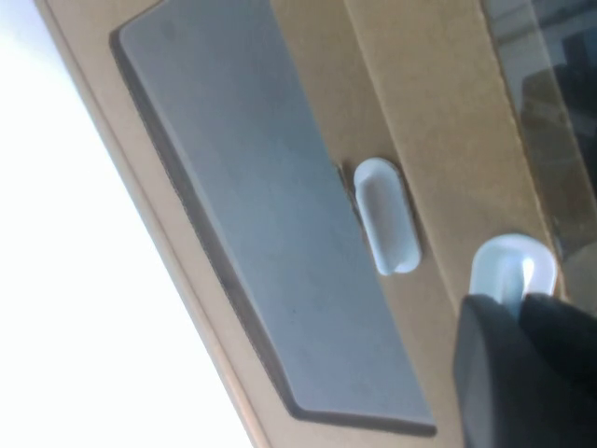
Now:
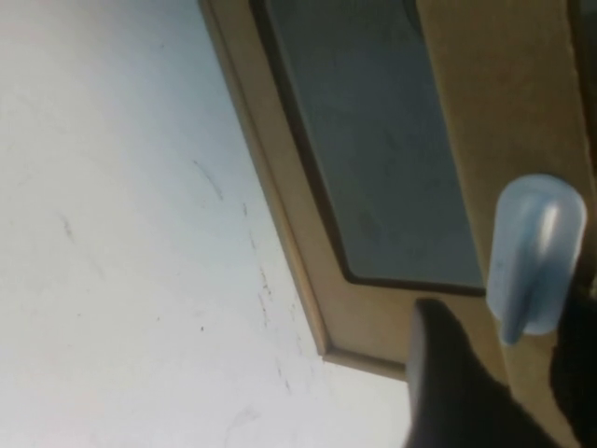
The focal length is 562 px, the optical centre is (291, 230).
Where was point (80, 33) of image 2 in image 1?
out of view
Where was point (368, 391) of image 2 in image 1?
out of view
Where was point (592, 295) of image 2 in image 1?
moved
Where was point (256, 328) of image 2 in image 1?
out of view
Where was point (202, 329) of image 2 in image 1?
out of view
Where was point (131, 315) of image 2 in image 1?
out of view
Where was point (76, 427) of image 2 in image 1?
out of view
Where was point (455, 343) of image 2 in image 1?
on the gripper
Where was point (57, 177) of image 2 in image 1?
out of view
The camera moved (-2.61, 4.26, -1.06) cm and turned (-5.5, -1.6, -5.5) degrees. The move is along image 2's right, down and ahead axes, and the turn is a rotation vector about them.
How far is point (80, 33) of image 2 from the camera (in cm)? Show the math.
Match in image 1: out of view, so can't triangulate
Depth by eye ≈ 22.0 cm
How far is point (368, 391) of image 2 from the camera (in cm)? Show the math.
Match in image 1: out of view, so can't triangulate
Depth by eye ≈ 35.5 cm
